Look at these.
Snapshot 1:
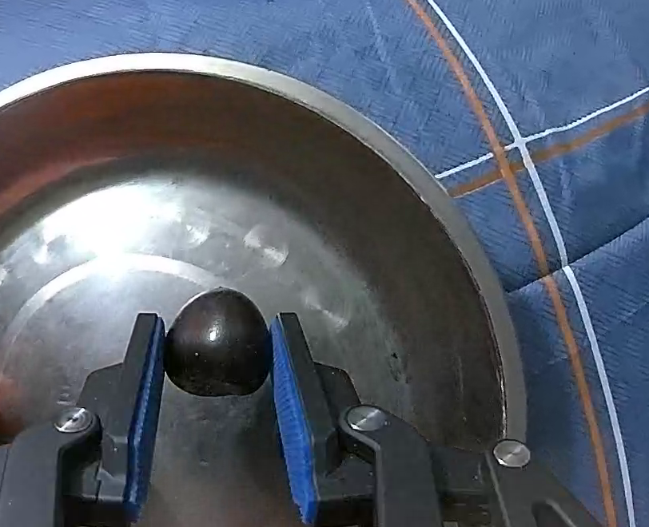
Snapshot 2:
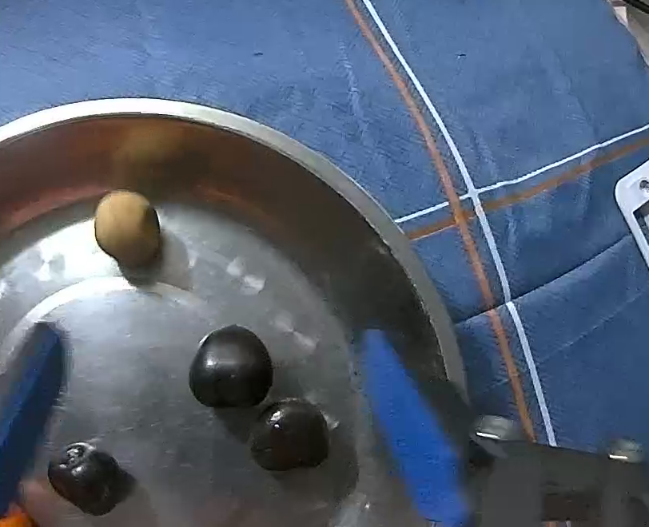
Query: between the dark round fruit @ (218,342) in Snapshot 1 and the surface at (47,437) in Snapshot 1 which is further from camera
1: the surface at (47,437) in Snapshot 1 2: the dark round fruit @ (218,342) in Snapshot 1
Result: 2
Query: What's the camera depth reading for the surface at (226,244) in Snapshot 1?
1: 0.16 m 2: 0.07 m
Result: 1
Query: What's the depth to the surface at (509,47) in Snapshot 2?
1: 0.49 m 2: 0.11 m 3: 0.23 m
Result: 3
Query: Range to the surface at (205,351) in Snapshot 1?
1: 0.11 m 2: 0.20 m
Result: 1
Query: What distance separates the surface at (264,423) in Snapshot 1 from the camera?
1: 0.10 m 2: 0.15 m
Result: 2
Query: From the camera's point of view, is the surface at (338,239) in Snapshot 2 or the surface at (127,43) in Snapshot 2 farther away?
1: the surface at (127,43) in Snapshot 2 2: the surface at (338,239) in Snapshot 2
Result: 1
